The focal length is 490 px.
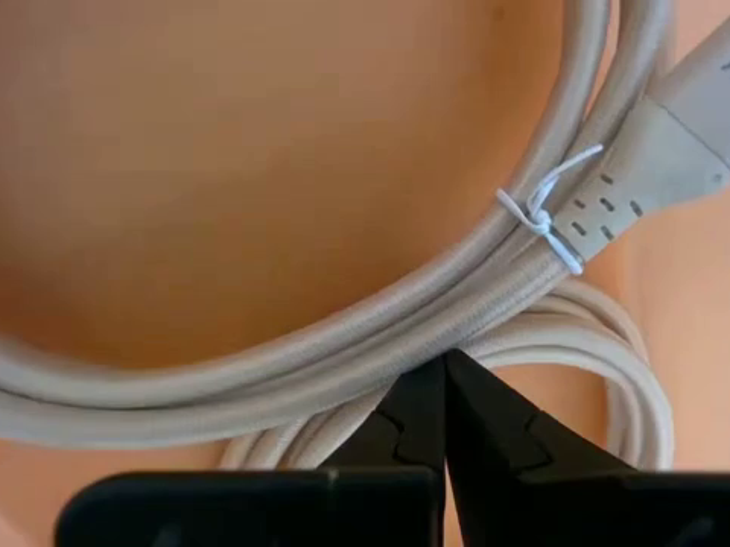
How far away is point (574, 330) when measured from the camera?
123 millimetres

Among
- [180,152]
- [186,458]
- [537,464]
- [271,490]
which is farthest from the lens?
[186,458]

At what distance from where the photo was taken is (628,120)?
9.5cm

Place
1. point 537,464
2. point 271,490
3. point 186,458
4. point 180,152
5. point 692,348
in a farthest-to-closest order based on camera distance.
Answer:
point 692,348, point 186,458, point 180,152, point 537,464, point 271,490

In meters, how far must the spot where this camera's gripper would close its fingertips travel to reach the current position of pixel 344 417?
0.026

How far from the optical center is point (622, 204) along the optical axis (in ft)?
0.314

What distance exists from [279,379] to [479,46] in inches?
3.14

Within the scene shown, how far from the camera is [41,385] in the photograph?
0.096m

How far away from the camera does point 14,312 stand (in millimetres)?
96

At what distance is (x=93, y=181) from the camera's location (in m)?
0.091

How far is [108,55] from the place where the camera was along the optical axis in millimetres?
85

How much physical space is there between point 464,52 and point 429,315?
0.054 m

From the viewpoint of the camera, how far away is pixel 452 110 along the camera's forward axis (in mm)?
103

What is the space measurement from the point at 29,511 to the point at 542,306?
132mm

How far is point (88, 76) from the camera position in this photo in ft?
0.281

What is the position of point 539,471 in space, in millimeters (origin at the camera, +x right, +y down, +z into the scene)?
(20, 23, 56)

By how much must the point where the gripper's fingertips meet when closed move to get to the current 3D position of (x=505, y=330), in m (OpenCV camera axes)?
(0.018, -0.006, 0.010)

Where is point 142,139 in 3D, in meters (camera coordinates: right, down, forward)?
(-0.040, -0.024, 0.091)

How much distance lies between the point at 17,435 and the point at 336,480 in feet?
0.289

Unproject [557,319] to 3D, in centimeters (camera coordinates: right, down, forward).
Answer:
(5.0, 1.2, 12.5)

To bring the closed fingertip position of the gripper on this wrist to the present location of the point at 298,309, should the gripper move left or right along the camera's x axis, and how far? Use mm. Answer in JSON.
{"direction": "left", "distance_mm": 31}

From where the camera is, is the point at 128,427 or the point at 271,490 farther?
the point at 128,427

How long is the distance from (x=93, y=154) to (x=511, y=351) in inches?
3.87

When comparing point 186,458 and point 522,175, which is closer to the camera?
point 522,175

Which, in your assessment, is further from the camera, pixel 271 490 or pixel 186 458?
pixel 186 458

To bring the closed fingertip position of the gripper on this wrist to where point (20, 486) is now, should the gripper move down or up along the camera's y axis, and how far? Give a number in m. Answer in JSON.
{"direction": "down", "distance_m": 0.028}
